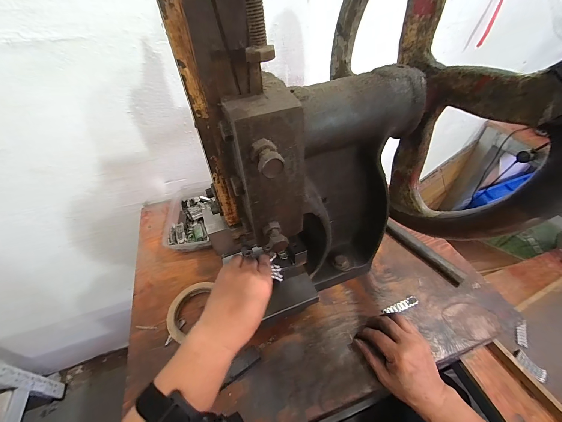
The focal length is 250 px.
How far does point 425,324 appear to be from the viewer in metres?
0.39

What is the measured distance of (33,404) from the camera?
85.0 cm

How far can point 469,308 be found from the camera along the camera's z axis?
1.328 feet

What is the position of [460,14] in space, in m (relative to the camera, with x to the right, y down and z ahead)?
(0.421, -0.460, 0.577)

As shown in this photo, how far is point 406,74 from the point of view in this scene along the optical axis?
25.6 centimetres

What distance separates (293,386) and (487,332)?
0.31m

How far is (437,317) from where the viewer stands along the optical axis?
394 millimetres

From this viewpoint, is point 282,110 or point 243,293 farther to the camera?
point 243,293

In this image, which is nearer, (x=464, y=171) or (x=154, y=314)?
(x=154, y=314)

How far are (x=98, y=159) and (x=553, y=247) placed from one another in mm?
1576

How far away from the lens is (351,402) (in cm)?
33.1

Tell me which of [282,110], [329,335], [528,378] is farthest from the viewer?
[528,378]

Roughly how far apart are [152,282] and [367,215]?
40.2 cm

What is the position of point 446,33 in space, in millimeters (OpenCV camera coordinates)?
(411, -440, 610)

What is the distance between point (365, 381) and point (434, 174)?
84.4 centimetres

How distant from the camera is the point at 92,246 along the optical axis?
25.72 inches

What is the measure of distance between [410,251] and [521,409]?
379 millimetres

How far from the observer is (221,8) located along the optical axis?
0.493 ft

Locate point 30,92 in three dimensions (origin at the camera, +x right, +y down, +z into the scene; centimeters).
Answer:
(-41.1, -19.4, 40.5)

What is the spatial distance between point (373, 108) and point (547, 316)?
71.8 centimetres

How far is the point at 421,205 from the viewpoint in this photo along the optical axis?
347 millimetres

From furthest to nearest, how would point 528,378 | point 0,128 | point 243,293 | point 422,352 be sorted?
point 528,378
point 0,128
point 422,352
point 243,293

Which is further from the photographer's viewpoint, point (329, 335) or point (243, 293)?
point (329, 335)
